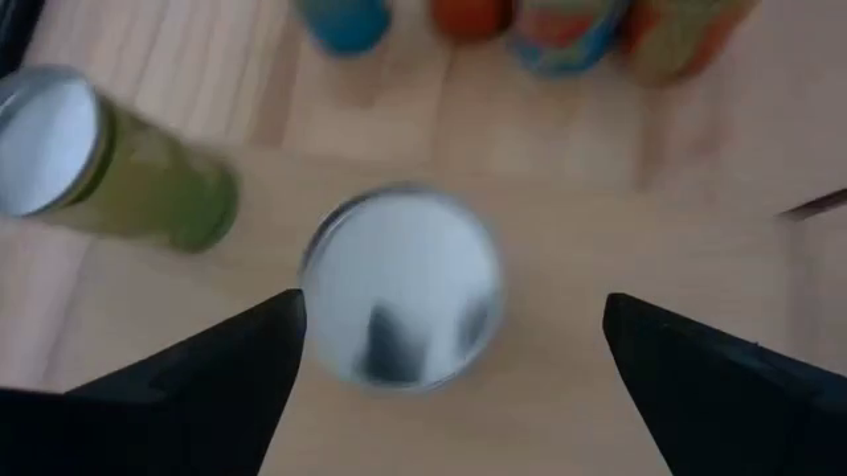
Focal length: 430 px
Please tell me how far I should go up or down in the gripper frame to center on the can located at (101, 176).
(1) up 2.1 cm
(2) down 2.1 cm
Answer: 1
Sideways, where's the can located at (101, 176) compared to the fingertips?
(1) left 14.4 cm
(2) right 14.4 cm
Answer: 1
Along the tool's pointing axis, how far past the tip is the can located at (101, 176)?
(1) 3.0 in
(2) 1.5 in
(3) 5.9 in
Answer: 1
